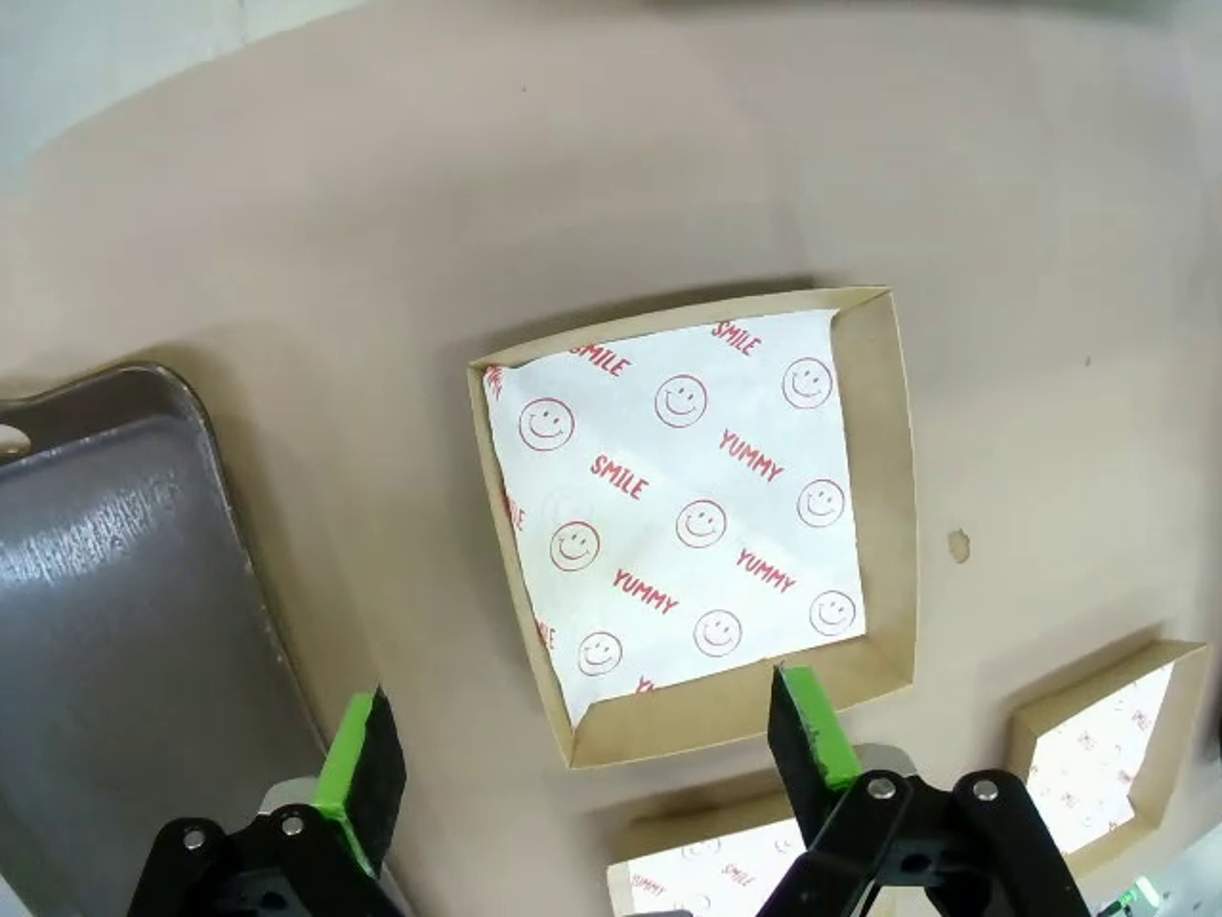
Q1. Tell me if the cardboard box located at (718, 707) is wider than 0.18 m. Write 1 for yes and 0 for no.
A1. 0

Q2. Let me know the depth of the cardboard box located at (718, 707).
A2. around 0.245 m

